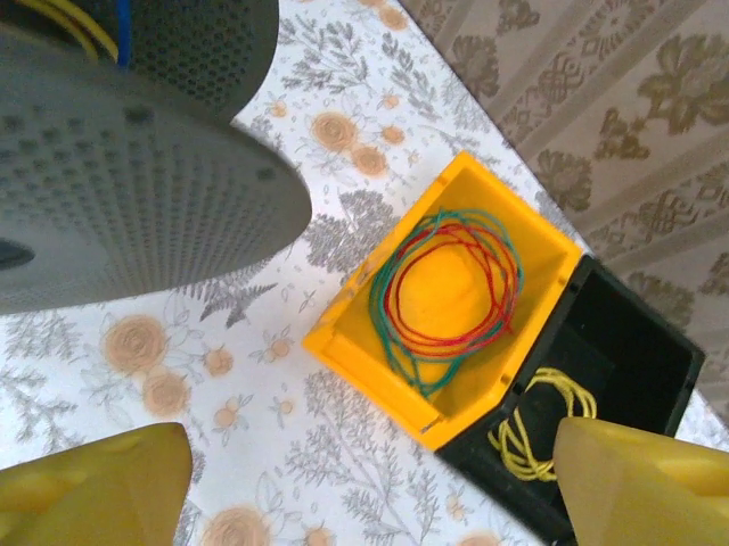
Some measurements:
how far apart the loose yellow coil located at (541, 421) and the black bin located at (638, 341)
~0.101 meters

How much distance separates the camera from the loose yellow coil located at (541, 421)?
~0.362 meters

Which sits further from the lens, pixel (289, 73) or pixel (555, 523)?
pixel (289, 73)

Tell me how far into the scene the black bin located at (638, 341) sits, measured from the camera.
~0.357 meters

